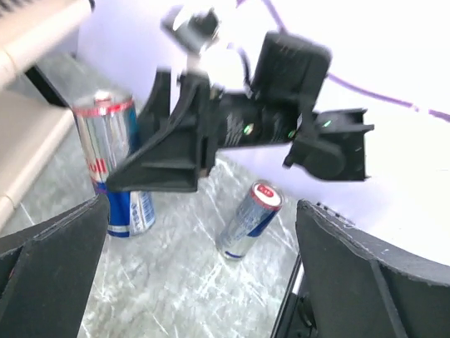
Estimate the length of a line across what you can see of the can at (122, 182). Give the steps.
Real size ~ 14.0 cm
Edges: (98, 91), (136, 234)
Apparent size = sqrt((136 - 98)**2 + (234 - 91)**2) = 148 px
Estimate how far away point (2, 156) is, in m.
0.464
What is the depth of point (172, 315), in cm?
41.4
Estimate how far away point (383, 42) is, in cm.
54.4
